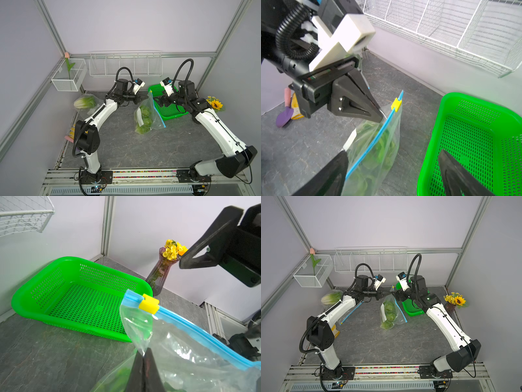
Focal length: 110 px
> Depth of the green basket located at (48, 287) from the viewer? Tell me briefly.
Looks like 386 mm.
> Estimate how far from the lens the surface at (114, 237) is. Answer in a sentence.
I'd estimate 659 mm.
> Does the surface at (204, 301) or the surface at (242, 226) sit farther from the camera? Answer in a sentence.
It would be the surface at (204, 301).
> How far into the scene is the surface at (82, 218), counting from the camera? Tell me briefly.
487 mm, roughly.
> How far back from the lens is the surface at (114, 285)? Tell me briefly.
Maybe 497 mm.
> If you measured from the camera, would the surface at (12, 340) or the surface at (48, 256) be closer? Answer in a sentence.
It looks like the surface at (12, 340) is nearer.
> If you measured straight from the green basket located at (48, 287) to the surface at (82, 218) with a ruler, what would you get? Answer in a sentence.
It comes to 304 mm.
